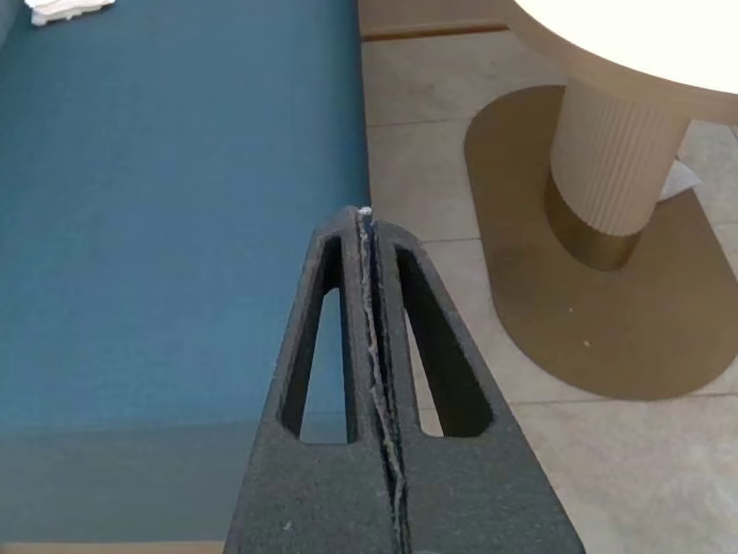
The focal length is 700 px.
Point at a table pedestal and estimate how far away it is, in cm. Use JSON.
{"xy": [619, 299], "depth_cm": 113.4}
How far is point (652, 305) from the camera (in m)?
1.117
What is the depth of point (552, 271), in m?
1.184
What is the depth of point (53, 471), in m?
0.682
